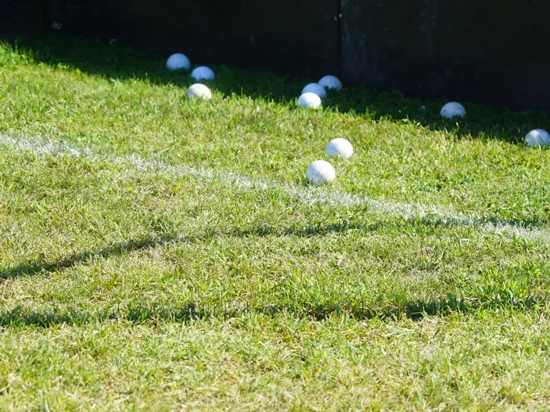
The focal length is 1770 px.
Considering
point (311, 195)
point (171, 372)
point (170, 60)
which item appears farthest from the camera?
point (170, 60)

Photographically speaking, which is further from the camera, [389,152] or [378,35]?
[378,35]

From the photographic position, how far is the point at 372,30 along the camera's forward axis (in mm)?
16671

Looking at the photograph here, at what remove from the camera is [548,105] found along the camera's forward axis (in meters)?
15.3

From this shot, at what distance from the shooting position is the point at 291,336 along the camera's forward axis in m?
8.08

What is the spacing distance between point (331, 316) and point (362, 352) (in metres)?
0.66

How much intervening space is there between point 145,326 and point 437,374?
1506mm

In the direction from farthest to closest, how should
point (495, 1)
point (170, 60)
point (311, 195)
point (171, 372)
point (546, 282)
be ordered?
point (170, 60) → point (495, 1) → point (311, 195) → point (546, 282) → point (171, 372)

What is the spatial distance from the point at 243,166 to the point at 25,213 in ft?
7.43

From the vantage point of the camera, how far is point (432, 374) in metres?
7.46

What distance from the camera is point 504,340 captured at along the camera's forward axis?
801cm

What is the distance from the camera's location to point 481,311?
334 inches

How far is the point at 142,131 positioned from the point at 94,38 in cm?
628

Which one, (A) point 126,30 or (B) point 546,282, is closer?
(B) point 546,282

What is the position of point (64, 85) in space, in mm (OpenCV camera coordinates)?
(-1903, -1089, 16077)

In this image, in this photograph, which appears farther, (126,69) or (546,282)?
(126,69)

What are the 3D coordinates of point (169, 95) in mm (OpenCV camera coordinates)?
(-935, -977, 15729)

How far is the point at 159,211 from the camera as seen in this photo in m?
10.9

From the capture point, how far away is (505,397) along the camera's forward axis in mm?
7192

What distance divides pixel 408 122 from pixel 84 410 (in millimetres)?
8269

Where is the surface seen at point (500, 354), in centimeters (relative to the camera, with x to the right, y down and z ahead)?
(99, 65, 775)

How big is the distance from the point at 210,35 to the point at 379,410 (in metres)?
11.9

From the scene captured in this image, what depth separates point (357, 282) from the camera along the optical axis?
906 centimetres
